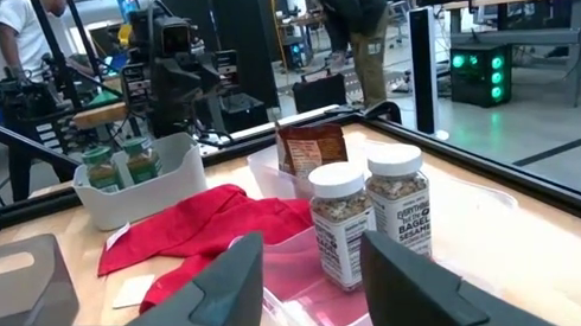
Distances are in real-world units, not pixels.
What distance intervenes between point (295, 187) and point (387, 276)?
1.230 ft

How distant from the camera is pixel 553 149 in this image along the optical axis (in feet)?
9.76

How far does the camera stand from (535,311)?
0.29 m

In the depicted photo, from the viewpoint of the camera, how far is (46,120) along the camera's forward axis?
8.080 feet

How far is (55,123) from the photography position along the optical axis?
2538 mm

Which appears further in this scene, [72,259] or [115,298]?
[72,259]

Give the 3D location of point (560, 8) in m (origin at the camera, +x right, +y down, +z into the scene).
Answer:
(2.670, -1.523, 3.958)

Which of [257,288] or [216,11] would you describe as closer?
[257,288]

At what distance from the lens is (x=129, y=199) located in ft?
1.89

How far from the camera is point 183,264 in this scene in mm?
423

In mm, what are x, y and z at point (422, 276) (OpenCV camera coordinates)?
(26, 23, 76)

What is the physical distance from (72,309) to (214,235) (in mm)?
169

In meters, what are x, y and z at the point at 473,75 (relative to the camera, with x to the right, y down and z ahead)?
(2.043, -0.975, 4.410)

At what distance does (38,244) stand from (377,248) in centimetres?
42.7

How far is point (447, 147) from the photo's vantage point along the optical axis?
57.7 centimetres

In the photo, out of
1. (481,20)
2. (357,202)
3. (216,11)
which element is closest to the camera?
(357,202)

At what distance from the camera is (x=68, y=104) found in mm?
2564

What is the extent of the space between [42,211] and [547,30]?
4.68m

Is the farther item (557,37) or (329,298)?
(557,37)

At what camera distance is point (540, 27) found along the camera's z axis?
13.641 feet

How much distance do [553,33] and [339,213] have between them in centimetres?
455.8

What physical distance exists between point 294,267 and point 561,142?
3.42 metres

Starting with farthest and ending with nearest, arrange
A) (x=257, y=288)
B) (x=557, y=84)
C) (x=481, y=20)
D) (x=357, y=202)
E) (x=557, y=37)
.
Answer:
(x=481, y=20) > (x=557, y=84) > (x=557, y=37) > (x=357, y=202) > (x=257, y=288)
